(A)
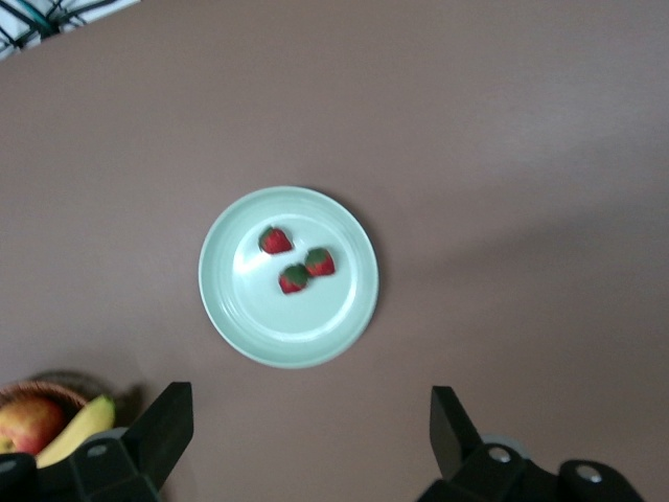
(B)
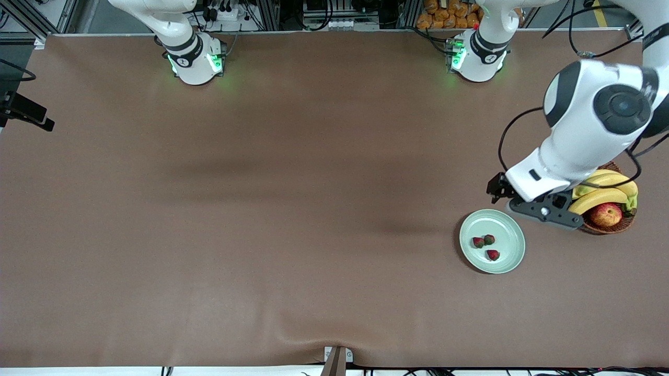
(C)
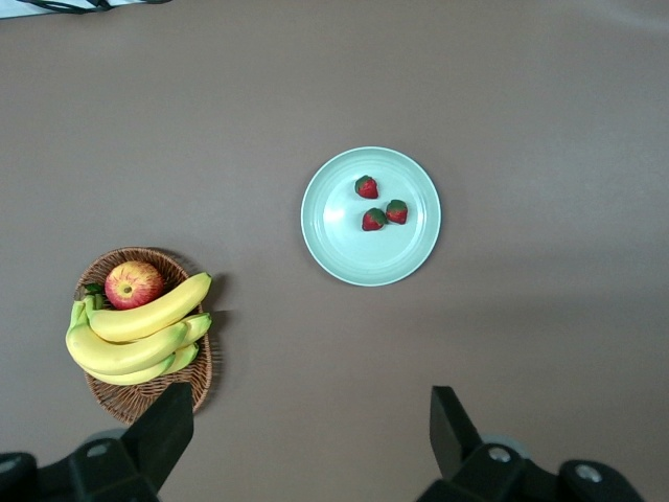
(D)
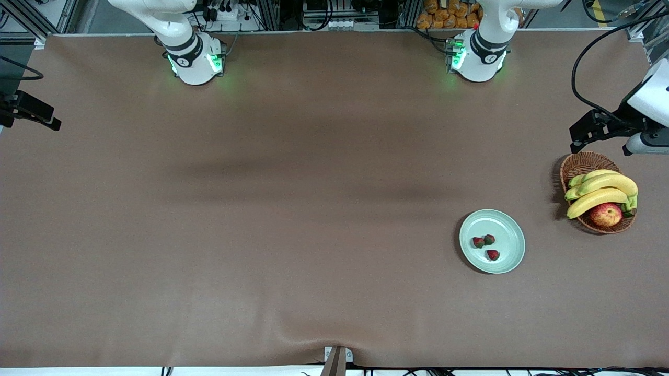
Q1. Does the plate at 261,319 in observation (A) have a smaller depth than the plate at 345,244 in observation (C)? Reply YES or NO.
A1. YES

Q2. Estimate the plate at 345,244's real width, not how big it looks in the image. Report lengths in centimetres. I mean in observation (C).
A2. 20.1

